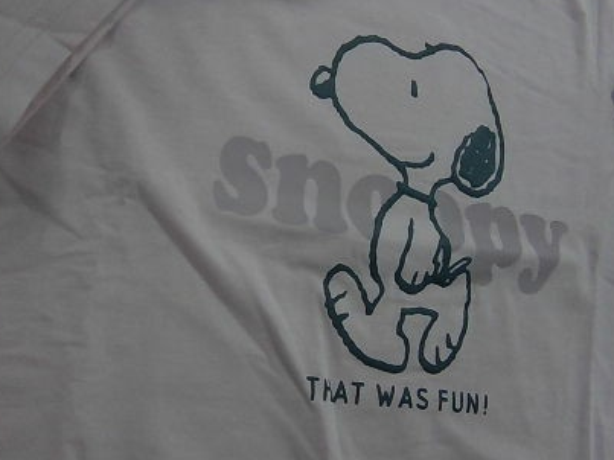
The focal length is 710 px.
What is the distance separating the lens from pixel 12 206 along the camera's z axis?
0.259m

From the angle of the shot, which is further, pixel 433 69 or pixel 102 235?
pixel 433 69

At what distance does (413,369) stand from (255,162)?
126mm

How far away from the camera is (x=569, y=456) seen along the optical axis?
39.0 cm

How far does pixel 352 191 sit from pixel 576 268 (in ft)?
0.503

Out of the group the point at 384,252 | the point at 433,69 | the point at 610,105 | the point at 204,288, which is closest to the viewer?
the point at 204,288

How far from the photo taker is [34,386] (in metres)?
0.258

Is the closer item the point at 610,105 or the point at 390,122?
the point at 390,122

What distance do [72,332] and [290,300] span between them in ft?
0.312

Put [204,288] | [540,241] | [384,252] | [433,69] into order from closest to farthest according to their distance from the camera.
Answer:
[204,288] → [384,252] → [433,69] → [540,241]

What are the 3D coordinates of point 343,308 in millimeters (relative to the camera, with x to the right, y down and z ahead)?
(17, 36, 327)

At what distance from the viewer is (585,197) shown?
1.369 feet

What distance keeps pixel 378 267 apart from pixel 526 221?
10.2 centimetres

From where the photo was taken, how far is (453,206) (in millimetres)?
366

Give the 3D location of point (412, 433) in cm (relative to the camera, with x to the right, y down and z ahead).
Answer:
(4.9, 9.6, 33.9)

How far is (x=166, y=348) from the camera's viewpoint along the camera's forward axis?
28.4 centimetres

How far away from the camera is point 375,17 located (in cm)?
35.4

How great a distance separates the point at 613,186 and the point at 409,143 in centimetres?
15.2

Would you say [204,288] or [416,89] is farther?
[416,89]

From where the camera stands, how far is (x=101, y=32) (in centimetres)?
28.4

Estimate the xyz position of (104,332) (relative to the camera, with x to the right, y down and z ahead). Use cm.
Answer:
(-7.8, 4.0, 27.2)

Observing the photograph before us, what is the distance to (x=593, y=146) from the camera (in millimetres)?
425

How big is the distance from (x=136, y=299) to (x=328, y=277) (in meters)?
0.090
